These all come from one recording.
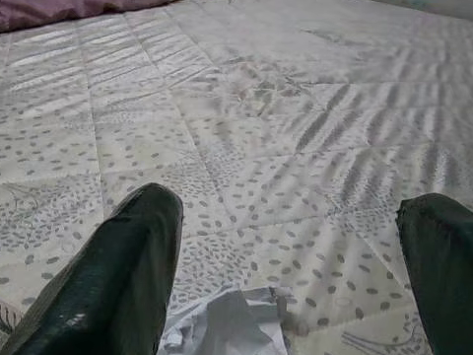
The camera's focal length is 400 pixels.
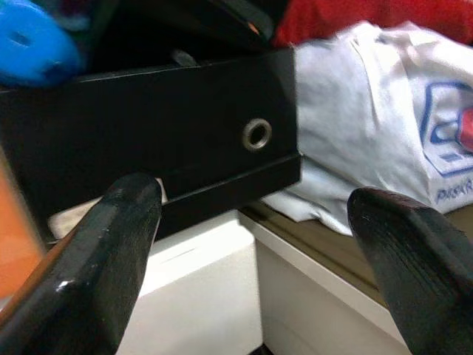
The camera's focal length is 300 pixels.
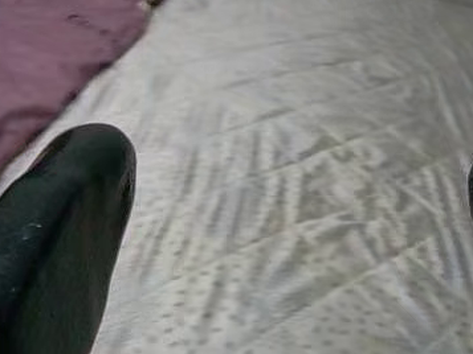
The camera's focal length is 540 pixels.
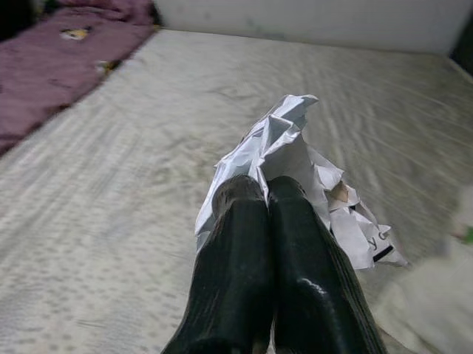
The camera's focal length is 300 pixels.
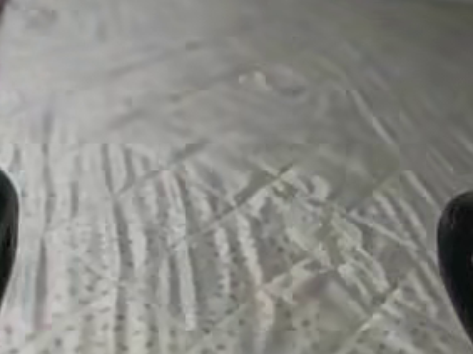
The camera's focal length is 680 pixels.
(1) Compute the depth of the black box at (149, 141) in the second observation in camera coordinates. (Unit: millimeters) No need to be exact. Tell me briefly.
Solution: I'd estimate 207 millimeters.
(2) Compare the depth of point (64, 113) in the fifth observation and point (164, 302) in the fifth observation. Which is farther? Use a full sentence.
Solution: Point (64, 113) in the fifth observation is the more distant one.
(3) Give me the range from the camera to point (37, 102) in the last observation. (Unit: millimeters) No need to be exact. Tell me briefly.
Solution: Approximately 809 millimeters.
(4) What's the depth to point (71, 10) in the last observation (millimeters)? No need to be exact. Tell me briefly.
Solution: About 1047 millimeters from the camera.
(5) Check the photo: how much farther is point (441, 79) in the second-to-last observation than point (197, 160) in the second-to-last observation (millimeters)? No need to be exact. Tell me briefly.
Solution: 397 millimeters farther.
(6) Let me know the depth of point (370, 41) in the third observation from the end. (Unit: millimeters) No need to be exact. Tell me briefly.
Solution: 1052 millimeters or so.
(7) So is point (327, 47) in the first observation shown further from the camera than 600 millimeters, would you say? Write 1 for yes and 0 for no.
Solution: 1
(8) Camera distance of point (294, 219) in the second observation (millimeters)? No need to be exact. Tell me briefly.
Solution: 347 millimeters from the camera.
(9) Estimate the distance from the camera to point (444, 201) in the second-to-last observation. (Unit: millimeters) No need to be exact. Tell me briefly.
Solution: About 611 millimeters from the camera.
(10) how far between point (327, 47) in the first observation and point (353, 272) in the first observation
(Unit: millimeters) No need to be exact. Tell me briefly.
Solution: I get 573 millimeters.
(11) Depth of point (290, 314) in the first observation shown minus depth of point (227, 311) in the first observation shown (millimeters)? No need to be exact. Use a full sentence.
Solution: Point (290, 314) in the first observation shown sits 52 millimeters further back.
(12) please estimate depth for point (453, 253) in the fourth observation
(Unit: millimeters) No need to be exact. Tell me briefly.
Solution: 407 millimeters or so.
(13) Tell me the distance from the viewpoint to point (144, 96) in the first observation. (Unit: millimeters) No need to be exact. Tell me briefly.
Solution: Roughly 515 millimeters.
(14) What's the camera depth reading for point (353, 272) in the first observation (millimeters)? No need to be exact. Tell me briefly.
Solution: 288 millimeters from the camera.
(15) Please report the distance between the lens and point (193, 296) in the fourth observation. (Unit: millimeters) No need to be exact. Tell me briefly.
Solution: Maybe 62 millimeters.
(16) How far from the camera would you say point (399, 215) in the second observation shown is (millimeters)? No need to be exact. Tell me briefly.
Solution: About 74 millimeters.
